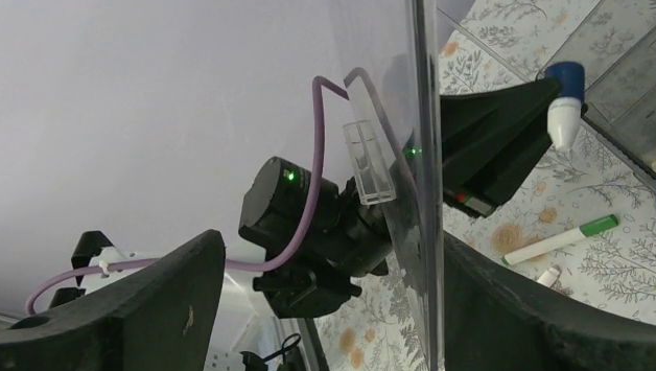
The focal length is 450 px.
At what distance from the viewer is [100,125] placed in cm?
76.0

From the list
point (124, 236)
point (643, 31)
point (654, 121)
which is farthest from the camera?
point (124, 236)

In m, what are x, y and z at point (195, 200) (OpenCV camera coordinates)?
(-0.253, 0.028, 0.864)

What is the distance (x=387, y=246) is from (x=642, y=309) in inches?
8.92

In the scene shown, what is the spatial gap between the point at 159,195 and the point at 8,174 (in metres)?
0.245

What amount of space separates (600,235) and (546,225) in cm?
6.0

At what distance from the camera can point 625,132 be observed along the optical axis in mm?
445

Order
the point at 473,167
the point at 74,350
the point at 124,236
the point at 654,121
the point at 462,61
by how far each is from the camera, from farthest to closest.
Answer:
the point at 124,236 → the point at 462,61 → the point at 654,121 → the point at 473,167 → the point at 74,350

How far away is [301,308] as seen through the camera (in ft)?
1.274

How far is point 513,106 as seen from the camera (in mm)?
262

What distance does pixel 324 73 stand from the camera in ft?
2.696

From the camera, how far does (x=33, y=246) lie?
0.821 m

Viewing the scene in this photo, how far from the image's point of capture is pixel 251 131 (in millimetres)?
834

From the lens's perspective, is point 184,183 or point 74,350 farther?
point 184,183

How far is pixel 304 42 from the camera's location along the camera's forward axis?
78.9cm

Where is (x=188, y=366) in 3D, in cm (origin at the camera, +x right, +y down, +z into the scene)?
(-3.4, 4.4, 11.0)

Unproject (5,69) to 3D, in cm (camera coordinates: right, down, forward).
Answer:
(-49.9, -17.9, 68.7)

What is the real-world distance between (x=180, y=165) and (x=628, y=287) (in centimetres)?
70.0

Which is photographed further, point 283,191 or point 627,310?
point 627,310

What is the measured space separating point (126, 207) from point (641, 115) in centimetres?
79.5

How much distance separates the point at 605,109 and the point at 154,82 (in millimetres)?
654

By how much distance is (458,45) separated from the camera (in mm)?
763
